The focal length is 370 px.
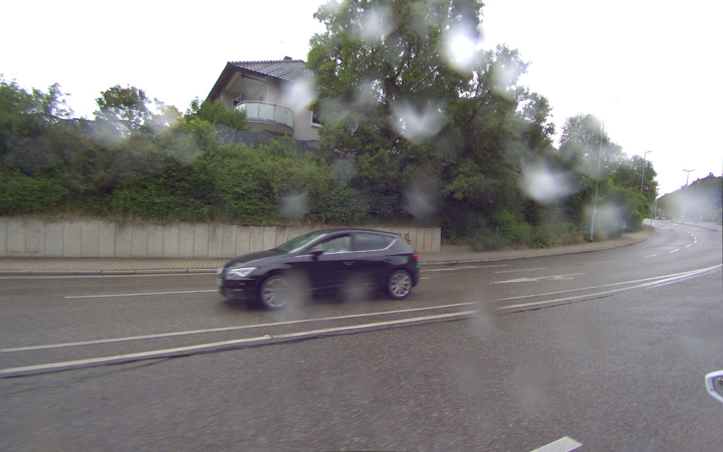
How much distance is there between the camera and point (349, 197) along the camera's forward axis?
16.5 m

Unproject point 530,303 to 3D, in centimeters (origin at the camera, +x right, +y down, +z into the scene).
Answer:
(338, 146, 756)

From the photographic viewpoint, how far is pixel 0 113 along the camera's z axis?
12024 mm

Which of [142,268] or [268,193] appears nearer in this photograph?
[142,268]

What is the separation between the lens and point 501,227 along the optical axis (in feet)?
69.0

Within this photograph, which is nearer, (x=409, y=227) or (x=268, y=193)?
(x=268, y=193)

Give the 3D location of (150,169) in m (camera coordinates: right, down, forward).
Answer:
(-7.56, -2.00, 13.10)

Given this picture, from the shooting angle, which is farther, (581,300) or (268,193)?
(268,193)

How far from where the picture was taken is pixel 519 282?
1027 cm

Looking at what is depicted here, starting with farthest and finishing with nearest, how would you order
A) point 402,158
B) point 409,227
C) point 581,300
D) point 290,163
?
point 402,158 > point 409,227 > point 290,163 > point 581,300

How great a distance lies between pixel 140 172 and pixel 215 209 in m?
2.88

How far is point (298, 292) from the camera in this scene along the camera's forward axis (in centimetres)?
659

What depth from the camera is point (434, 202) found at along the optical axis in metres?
22.3

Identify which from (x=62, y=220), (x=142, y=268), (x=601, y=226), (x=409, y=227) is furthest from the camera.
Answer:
(x=601, y=226)

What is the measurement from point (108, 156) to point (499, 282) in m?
13.3

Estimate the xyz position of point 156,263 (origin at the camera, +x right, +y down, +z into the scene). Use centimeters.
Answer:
(-702, 111, 1251)

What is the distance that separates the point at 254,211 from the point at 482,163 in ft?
35.3

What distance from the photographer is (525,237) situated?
22.7 meters

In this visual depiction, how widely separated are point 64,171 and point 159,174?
9.85 ft

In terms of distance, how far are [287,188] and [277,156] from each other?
2.19 meters

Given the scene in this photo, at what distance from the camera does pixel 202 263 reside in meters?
12.8

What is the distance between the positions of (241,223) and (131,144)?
4.51m

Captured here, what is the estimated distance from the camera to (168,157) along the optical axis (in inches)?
509
